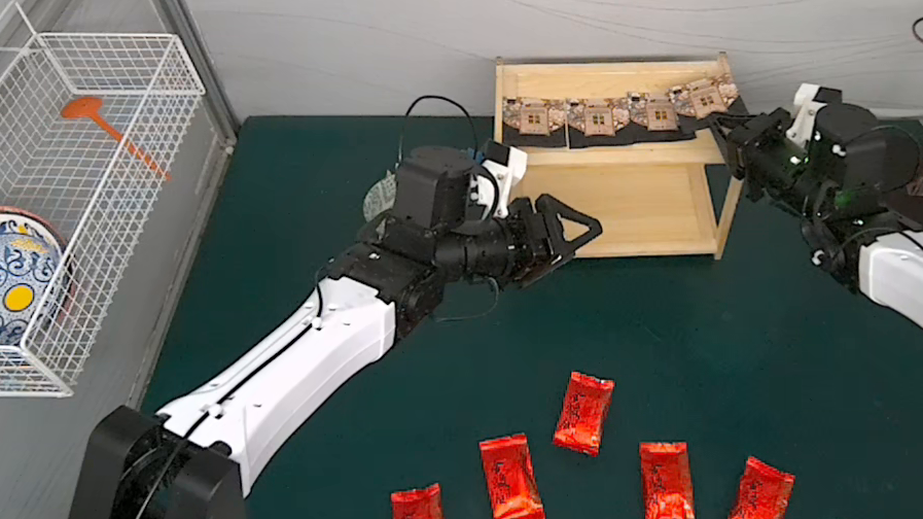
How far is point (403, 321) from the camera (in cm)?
60.7
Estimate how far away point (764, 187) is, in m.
0.80
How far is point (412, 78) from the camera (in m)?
1.20
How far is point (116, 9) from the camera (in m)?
0.97
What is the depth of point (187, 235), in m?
1.15
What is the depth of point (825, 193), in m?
0.71
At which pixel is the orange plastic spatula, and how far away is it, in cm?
(81, 106), 80.2 cm
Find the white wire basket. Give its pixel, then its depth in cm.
(68, 146), 77.4 cm
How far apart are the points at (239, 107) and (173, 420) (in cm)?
88.9
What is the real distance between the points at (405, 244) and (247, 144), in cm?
69.3
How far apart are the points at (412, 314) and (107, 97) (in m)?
0.47
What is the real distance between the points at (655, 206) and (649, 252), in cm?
8.5
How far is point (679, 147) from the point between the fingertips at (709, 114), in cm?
5.5
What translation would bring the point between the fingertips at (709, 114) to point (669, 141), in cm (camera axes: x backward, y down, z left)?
-2.6, 3.0, 4.4
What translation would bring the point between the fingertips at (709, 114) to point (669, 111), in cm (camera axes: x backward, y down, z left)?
-5.6, -1.0, 3.9
